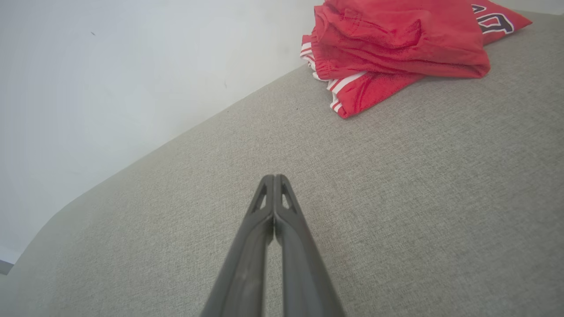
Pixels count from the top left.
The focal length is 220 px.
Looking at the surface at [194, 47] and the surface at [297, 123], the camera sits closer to the surface at [297, 123].
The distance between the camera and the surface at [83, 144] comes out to five hundred seventy-one millimetres.
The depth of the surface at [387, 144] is one hundred seventy-four millimetres.
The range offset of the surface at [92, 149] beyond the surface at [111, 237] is three hundred twenty-eight millimetres.
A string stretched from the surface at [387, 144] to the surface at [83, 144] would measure seven hundred thirty-seven millimetres.
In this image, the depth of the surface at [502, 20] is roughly one hundred ninety-five millimetres.
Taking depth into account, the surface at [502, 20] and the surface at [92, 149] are eight hundred thirty-six millimetres apart.
